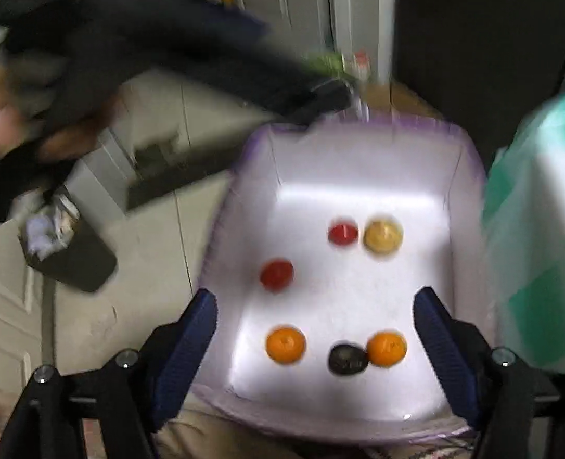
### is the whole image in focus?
No, the dark object at upper left is badly blurred and the image is soft overall.

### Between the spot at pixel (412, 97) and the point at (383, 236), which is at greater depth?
the spot at pixel (412, 97)

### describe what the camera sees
A gripper is over a white bin with a purple rim holding six small round fruit-like items in red, orange, yellow and near-black, with a tiled floor beside it and a blurry dark object across the upper left.

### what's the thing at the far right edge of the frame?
It's a blurry piece of white and green material, maybe a cloth or bag.

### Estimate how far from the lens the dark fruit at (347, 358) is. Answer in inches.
12.5 inches

